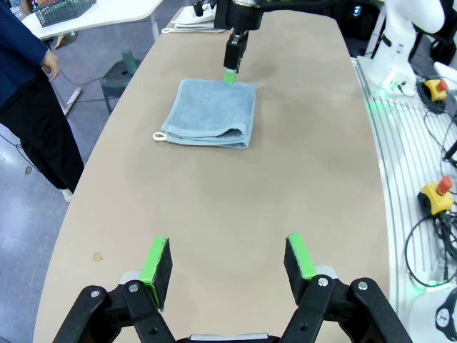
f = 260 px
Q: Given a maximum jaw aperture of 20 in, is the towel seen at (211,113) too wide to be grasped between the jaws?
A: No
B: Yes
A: A
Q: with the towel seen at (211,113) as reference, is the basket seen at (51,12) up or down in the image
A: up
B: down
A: A
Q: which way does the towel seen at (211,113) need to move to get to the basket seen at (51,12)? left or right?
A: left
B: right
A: A
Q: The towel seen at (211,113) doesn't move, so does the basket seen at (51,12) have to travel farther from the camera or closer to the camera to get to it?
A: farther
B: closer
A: B
